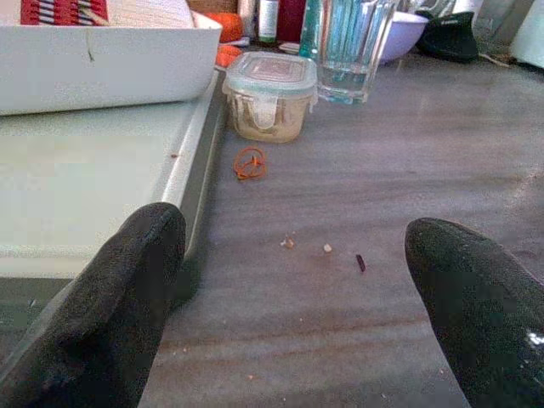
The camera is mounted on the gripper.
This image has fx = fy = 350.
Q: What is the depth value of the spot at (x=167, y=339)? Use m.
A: 0.118 meters
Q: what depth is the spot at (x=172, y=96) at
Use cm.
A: 23.7 centimeters
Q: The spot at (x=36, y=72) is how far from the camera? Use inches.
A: 7.5 inches
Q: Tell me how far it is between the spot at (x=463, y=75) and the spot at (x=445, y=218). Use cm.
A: 39.3 centimeters
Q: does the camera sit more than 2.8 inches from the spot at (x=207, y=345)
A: yes
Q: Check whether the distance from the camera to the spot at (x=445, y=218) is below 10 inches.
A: yes
